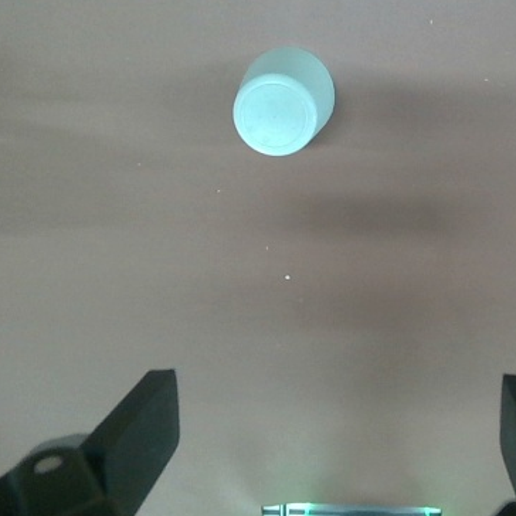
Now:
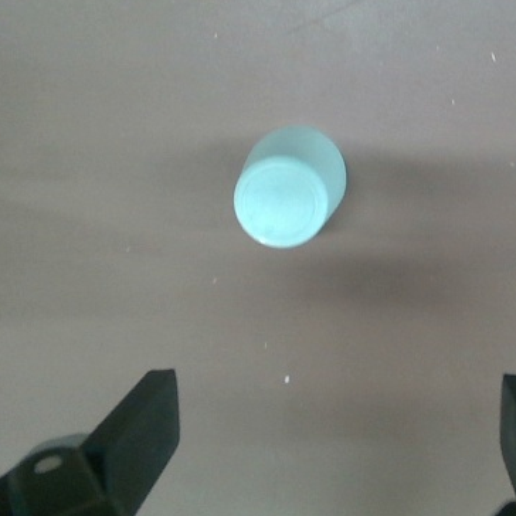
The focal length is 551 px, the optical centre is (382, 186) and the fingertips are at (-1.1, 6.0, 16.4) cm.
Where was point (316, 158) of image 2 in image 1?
[306, 76]
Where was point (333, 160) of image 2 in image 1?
[322, 78]
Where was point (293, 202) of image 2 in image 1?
[286, 116]
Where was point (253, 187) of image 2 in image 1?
[249, 103]
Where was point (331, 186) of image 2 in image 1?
[320, 101]
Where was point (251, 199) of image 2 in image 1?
[248, 113]
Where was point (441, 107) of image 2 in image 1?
[420, 27]
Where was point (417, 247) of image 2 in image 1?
[402, 157]
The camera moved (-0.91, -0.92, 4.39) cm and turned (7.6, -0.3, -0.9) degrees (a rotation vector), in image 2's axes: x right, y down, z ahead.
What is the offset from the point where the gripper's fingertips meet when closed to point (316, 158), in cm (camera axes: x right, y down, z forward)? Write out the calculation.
In image 1: (306, 76)
Lens distortion: small
With the camera's turn undone = (306, 76) rotated by (-7.6, 0.3, 0.9) degrees = (311, 149)
Shift in y = 149 − 158 = -9 px, too small to triangulate
Estimated depth ≈ 35.1 cm
Right of the camera = (x − centre x) × depth / focal length = (316 − 382) × 35.1 / 551 = -4.2 cm
Down from the camera = (y − centre y) × depth / focal length = (158 − 186) × 35.1 / 551 = -1.8 cm
From the fingertips = (right, down, depth) − fingertips = (-4.2, -1.8, 35.1) − (-1.1, 6.0, 16.4) = (-3.1, -7.8, 18.7) cm
Between the fingers? no
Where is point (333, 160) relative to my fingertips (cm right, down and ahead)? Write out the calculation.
In image 1: (322, 78)
Lens distortion: small
With the camera's turn undone = (322, 78) rotated by (-7.6, 0.3, 0.9) degrees = (327, 152)
Shift in y = 152 − 160 = -8 px, too small to triangulate
Estimated depth ≈ 38.0 cm
Right of the camera = (x − centre x) × depth / focal length = (333 − 382) × 38.0 / 551 = -3.4 cm
Down from the camera = (y − centre y) × depth / focal length = (160 − 186) × 38.0 / 551 = -1.8 cm
From the fingertips = (right, down, depth) − fingertips = (-3.4, -1.8, 38.0) − (-1.1, 6.0, 16.4) = (-2.3, -7.8, 21.6) cm
Between the fingers? no
